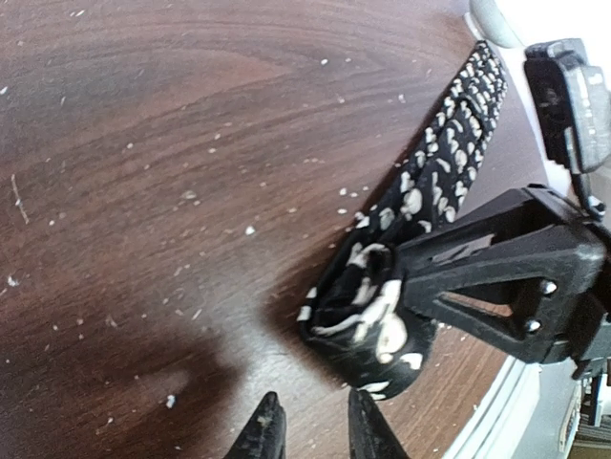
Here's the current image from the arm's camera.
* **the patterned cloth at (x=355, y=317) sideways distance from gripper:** 0.013 m to the right
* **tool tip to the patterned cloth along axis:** 0.028 m
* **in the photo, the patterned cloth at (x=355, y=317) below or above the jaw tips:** above
